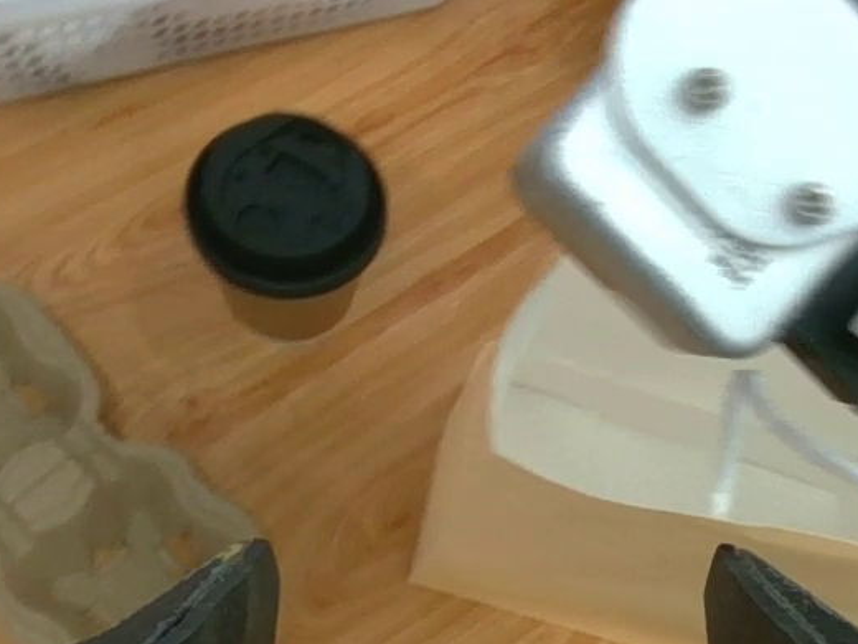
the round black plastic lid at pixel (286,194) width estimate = 8 cm
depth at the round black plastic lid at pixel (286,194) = 46 cm
